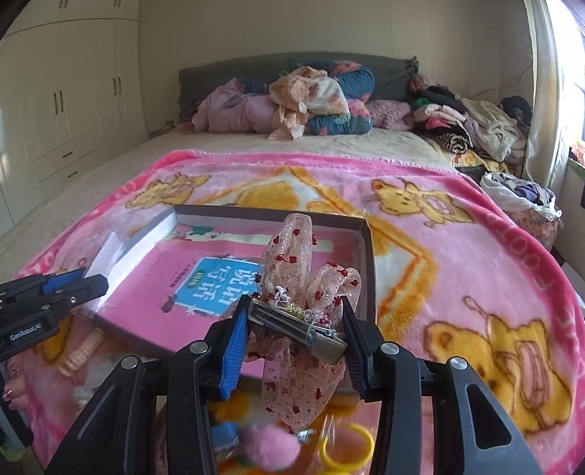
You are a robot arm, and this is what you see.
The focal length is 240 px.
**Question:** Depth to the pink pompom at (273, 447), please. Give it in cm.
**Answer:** 10.1 centimeters

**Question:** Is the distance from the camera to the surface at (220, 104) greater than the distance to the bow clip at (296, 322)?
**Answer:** yes

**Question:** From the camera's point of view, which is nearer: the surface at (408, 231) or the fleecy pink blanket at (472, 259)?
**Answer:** the fleecy pink blanket at (472, 259)

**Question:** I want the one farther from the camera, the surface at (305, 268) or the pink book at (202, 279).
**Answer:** the pink book at (202, 279)

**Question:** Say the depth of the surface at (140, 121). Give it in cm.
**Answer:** 224.8 centimeters

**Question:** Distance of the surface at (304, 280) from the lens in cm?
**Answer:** 11.8 centimeters

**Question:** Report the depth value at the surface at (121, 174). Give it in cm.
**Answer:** 80.9 centimeters

